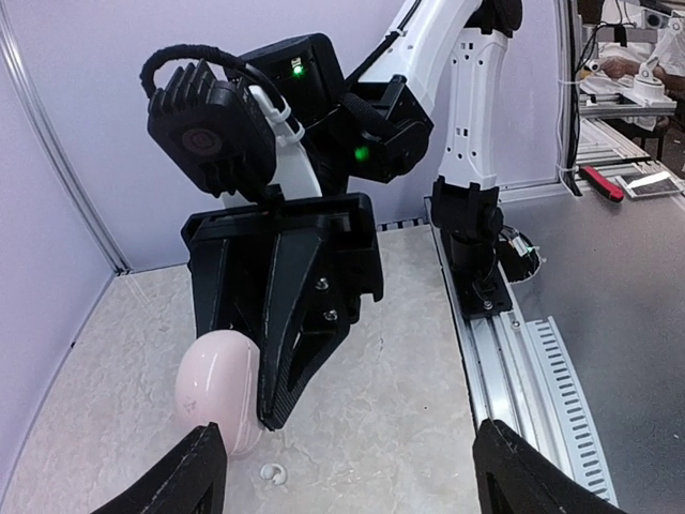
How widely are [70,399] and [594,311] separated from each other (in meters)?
0.82

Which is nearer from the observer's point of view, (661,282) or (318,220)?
(318,220)

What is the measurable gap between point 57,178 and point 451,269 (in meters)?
0.82

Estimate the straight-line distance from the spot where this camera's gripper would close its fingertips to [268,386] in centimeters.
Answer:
4.5

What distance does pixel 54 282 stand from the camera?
2.045 feet

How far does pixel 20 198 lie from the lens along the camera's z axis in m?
0.55

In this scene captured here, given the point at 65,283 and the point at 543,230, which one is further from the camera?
the point at 65,283

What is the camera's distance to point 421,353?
45.2cm

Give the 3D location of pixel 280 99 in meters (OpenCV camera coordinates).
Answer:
(-0.026, -0.065, 0.145)

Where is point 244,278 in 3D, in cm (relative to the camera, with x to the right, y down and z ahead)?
(-4.7, 1.0, 17.6)

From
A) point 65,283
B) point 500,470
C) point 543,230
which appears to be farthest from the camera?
point 65,283

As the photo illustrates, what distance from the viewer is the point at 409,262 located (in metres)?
0.59

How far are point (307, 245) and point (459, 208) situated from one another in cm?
32.9

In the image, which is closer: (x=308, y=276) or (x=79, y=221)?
(x=308, y=276)

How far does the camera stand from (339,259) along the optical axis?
0.584 feet

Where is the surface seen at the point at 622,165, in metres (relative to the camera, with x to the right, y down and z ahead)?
(0.618, -0.204, 0.663)

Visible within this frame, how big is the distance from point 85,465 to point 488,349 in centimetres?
57.9

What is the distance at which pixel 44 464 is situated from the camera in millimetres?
398

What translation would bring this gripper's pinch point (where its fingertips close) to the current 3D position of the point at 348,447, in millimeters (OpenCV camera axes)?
(4, 154, 281)

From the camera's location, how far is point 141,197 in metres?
0.73

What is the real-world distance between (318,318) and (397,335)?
1.065 feet

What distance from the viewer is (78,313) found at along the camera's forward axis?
682 mm

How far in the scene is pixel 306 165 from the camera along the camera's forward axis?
173 mm

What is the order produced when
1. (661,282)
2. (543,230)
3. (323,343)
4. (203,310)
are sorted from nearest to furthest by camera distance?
(203,310), (323,343), (661,282), (543,230)

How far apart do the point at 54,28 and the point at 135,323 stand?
1.995ft

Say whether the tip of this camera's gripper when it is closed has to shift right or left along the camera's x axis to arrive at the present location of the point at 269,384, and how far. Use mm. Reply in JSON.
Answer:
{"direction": "left", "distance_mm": 28}

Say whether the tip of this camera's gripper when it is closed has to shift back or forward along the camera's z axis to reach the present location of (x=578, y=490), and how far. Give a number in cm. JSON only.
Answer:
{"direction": "back", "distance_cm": 4.0}
